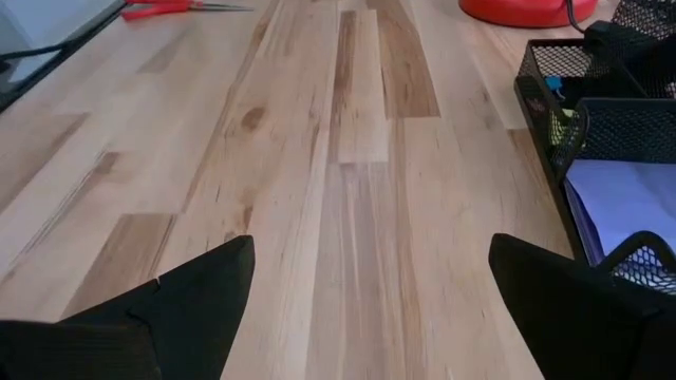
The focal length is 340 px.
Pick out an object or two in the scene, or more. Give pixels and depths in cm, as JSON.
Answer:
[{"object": "purple notepad", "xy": [623, 201], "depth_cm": 18.2}]

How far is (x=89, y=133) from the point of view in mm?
286

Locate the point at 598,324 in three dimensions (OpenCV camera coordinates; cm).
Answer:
(5.0, 2.6, 6.7)

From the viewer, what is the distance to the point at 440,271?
0.179m

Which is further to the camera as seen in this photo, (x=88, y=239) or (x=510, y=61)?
(x=510, y=61)

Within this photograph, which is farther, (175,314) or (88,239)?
(88,239)

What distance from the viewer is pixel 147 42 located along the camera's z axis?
0.402m

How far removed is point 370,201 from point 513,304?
0.128m

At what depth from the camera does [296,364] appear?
0.506 ft

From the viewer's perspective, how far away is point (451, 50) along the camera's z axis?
0.340 metres

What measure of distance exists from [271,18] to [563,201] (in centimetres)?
38.3

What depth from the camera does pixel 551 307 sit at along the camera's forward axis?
0.079 meters

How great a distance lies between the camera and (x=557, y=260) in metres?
0.084

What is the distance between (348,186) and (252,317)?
9.8cm

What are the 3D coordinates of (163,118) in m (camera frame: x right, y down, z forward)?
(-0.156, -0.063, 0.293)

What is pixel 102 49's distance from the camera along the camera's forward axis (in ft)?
1.307

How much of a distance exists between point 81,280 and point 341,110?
0.208 metres
